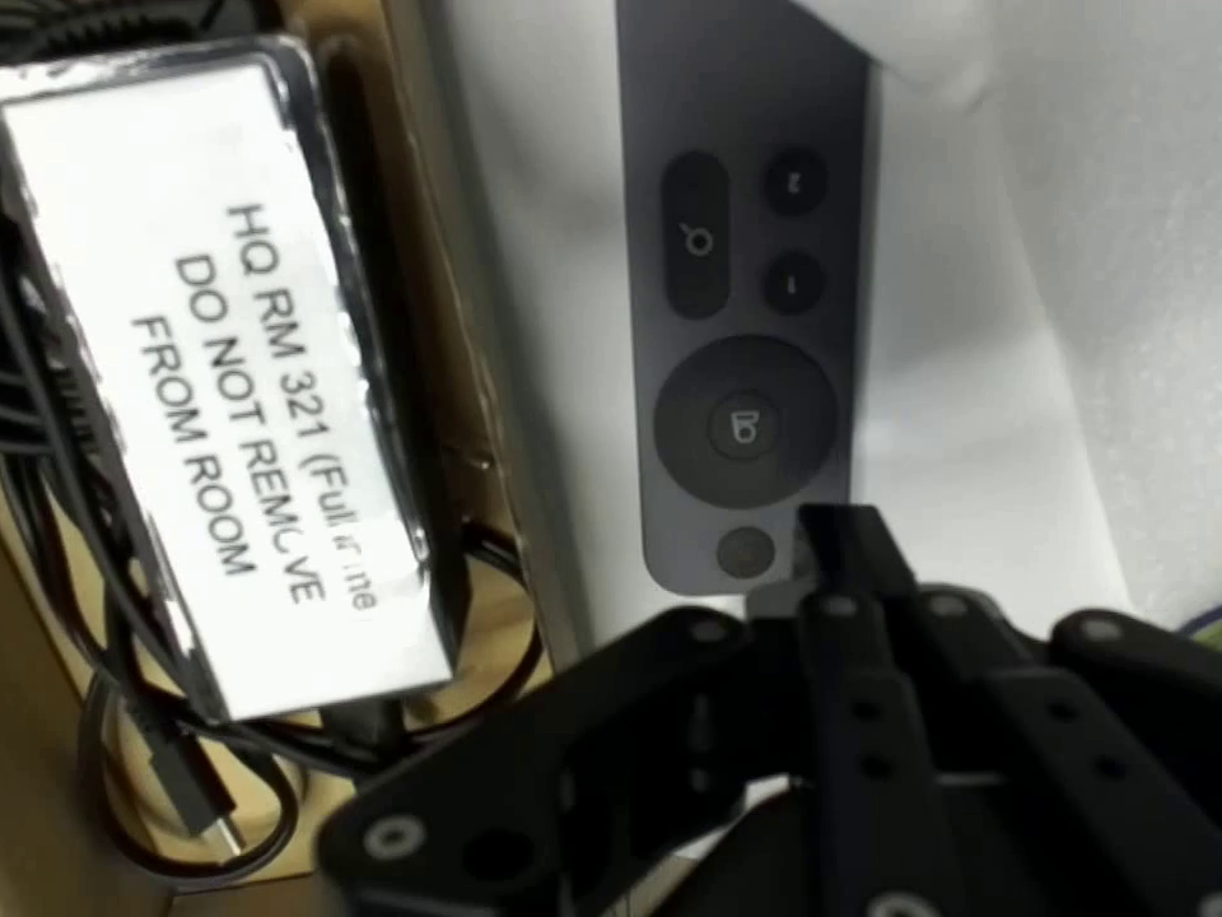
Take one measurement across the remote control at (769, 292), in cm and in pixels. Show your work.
Actual size ≈ 4.8 cm
Edge pixels: (632, 300), (866, 287)
Apparent size = sqrt((866 - 632)^2 + (300 - 287)^2) = 234 px
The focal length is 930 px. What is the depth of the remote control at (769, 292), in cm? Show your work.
Distance = focal length * actual size / apparent size = 930 * 4.8 / 234 = 19.1 cm
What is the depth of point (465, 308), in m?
0.178
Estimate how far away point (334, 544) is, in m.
0.155
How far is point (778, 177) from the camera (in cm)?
17.9
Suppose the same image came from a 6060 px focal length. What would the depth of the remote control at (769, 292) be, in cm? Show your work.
Distance = focal length * actual size / apparent size = 6060 * 4.8 / 234 = 124.3 cm
